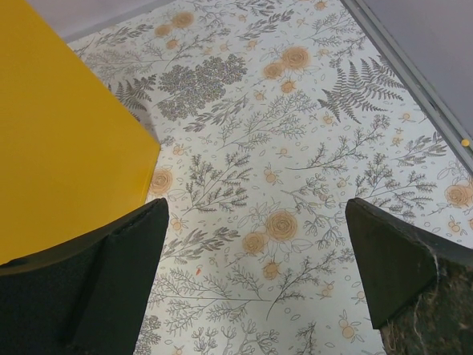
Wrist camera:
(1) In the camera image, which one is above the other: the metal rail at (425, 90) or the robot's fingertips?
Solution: The metal rail at (425, 90)
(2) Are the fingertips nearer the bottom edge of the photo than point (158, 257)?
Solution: No
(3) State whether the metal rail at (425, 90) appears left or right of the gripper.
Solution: right
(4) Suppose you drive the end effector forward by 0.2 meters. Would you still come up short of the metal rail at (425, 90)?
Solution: Yes
